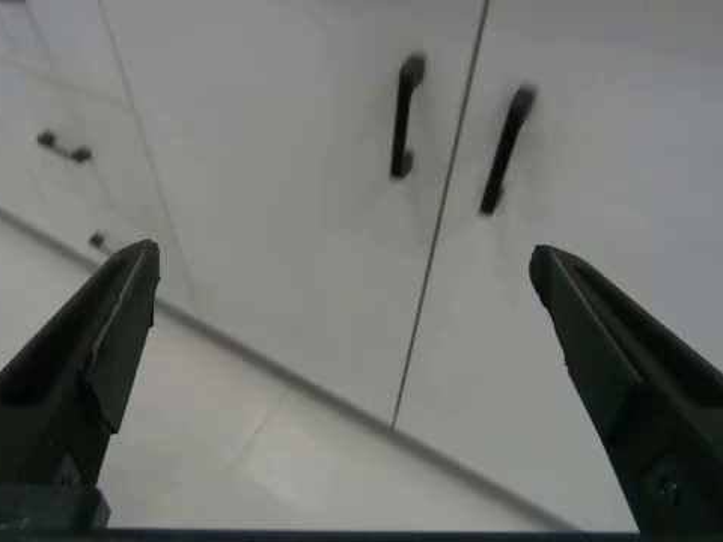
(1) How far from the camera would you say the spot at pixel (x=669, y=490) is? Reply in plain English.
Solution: Roughly 8.3 centimeters from the viewpoint.
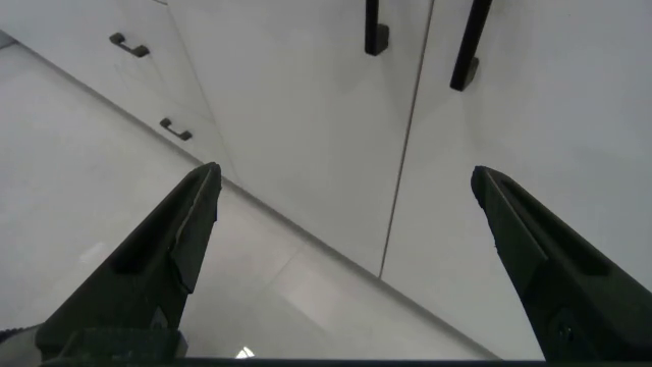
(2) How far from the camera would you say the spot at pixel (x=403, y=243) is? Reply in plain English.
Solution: Roughly 54.5 centimeters from the viewpoint.
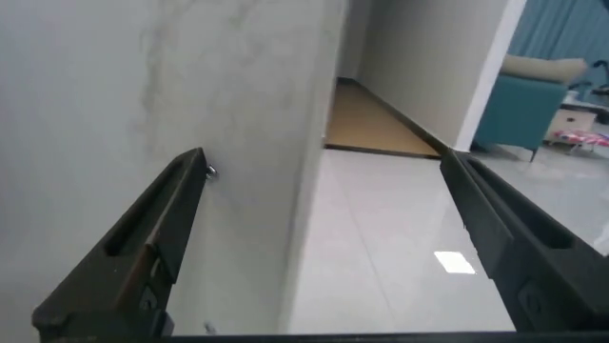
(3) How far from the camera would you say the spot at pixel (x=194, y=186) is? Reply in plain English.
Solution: Roughly 11.8 centimeters from the viewpoint.
